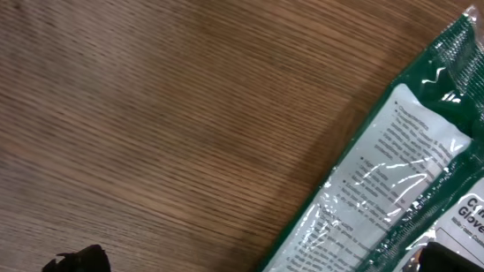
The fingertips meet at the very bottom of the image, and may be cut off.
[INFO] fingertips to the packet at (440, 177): 11.3 centimeters.
